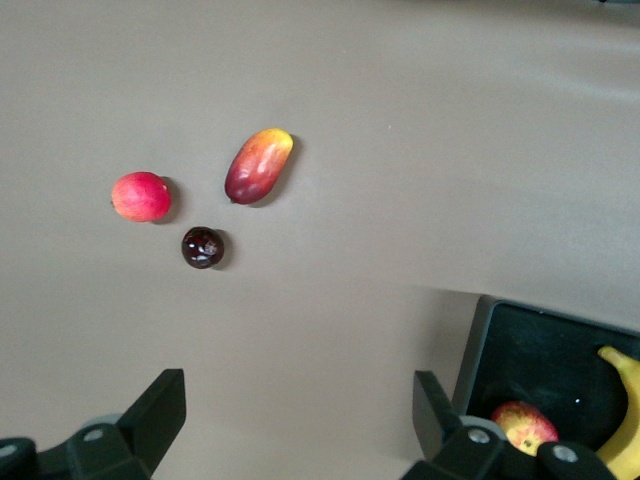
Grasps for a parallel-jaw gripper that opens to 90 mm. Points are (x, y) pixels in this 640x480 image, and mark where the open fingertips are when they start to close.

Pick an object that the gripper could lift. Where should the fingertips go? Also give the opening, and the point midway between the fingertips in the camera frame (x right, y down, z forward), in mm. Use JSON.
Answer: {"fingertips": [[205, 220], [210, 274]], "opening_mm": 79, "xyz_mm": [-171, 5, 575]}

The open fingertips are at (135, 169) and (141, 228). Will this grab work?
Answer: Yes

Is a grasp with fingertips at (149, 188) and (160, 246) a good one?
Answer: No

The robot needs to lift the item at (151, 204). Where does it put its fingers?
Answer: [[140, 227], [146, 167]]

